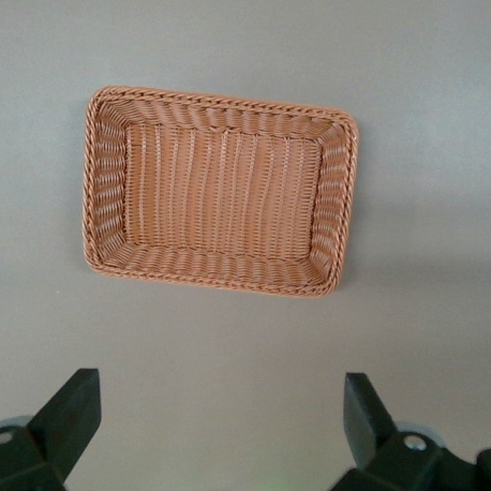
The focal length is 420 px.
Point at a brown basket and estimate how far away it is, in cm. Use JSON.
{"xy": [218, 191], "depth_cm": 59.0}
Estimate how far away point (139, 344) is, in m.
0.638
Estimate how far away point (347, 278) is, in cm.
61.4
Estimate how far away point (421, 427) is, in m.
0.654
